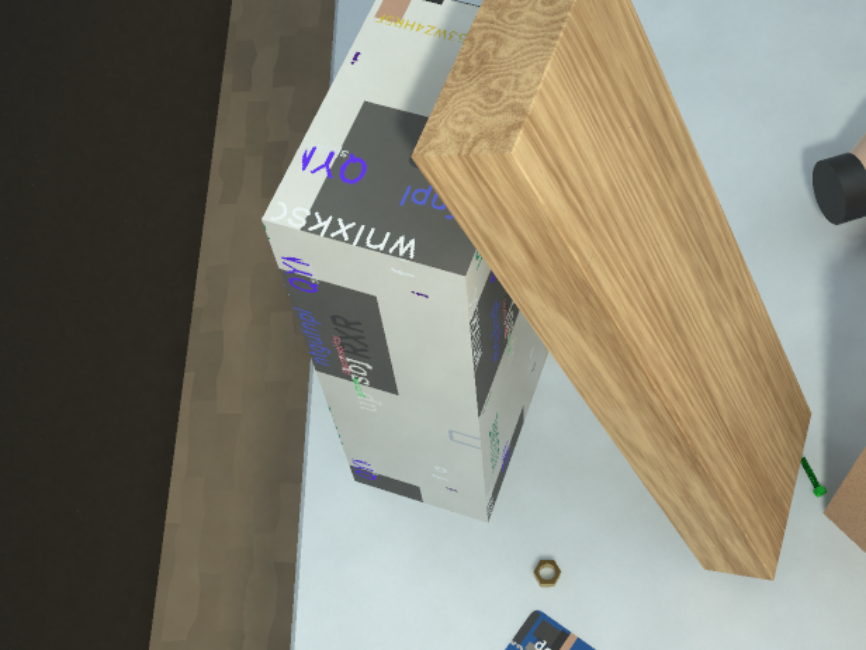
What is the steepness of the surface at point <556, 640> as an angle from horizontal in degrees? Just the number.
0
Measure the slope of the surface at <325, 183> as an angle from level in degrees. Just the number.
0
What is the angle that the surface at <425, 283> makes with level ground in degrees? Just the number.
90
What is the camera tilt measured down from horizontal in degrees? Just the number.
61
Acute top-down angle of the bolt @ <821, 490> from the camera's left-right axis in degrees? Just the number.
71
